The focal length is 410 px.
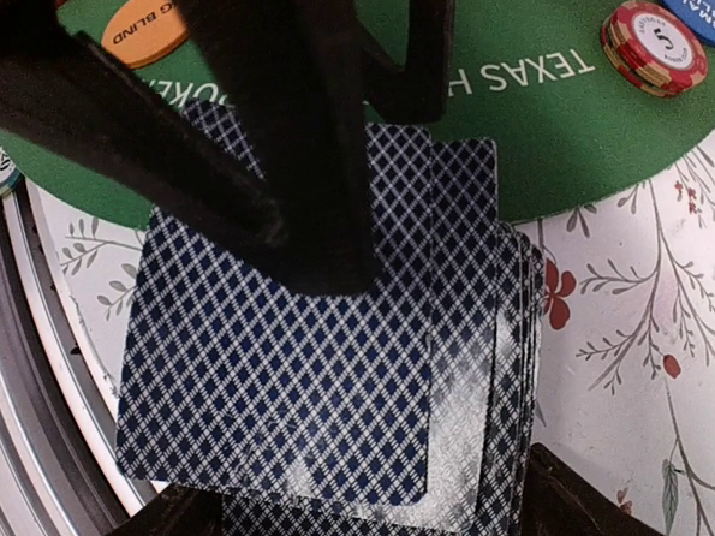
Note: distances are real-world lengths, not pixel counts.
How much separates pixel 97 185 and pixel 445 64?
0.378 ft

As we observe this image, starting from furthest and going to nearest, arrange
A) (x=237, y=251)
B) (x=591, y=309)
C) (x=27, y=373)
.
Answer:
1. (x=27, y=373)
2. (x=591, y=309)
3. (x=237, y=251)

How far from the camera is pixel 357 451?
0.226 feet

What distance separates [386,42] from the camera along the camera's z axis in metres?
0.121

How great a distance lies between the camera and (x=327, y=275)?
0.194ft

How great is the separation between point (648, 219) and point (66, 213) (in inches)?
7.68

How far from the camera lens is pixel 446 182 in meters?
0.085

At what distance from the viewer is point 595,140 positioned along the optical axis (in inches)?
4.27

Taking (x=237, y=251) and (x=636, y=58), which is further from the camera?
(x=636, y=58)

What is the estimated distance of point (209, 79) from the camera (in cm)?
12.3

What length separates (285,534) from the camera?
0.071 meters

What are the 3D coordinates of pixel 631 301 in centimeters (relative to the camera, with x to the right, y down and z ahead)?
(7.9, 1.0, 10.0)

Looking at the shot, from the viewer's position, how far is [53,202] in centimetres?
12.2

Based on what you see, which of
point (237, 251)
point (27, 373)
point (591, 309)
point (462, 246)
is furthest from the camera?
point (27, 373)

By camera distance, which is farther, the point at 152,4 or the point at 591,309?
the point at 152,4

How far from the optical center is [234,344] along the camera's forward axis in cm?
7.5

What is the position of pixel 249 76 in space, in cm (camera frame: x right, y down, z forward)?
(-0.9, -1.6, 3.0)

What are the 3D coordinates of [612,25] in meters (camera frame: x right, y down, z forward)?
(0.088, -0.084, 0.106)

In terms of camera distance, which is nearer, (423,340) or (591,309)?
(423,340)

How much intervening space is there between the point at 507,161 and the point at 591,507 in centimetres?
9.1

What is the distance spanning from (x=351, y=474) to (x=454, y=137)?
91 mm

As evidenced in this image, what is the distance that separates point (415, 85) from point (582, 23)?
0.088 meters
